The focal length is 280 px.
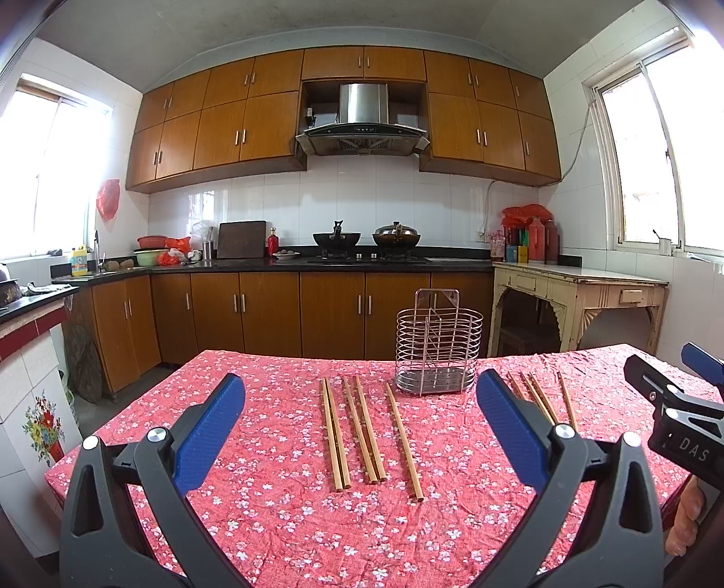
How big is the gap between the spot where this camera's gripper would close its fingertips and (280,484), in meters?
0.20

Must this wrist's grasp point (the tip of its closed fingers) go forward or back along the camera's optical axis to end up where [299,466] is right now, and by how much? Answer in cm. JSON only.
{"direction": "forward", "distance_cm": 12.9}

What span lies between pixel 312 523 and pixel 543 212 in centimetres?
230.4

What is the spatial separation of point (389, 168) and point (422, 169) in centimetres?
24.7

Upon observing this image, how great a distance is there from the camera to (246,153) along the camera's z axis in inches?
61.73

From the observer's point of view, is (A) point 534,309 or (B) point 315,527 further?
(A) point 534,309

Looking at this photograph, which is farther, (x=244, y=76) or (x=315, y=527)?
(x=244, y=76)

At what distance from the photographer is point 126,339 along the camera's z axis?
4.079ft

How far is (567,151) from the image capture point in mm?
1450

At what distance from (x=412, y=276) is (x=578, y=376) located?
113.0 centimetres

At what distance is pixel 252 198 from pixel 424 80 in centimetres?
155.7

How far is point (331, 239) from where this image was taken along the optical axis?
1.63 metres

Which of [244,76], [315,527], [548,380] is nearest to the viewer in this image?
[315,527]

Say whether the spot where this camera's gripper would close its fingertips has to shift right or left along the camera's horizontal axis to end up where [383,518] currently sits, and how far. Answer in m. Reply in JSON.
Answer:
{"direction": "right", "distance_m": 0.020}

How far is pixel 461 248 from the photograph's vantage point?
6.644 feet

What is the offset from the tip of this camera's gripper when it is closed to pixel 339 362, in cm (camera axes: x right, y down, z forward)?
(-4.5, 10.3, 41.8)

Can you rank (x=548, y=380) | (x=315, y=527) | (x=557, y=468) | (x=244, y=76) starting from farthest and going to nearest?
1. (x=244, y=76)
2. (x=548, y=380)
3. (x=315, y=527)
4. (x=557, y=468)

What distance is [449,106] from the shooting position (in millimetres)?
1515

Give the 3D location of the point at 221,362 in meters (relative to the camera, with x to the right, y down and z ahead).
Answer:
(-0.283, 0.139, 0.504)

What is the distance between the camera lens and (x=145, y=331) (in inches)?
56.93

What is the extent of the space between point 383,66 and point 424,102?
0.40m

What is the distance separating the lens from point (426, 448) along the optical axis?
0.965 ft

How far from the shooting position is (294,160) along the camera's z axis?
1668 millimetres

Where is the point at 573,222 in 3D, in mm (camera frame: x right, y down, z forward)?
(1527, -516, 1543)

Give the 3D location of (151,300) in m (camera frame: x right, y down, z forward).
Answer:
(-1.436, 0.044, 1.522)

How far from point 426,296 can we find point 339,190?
1.03m

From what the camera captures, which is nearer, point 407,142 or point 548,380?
point 548,380
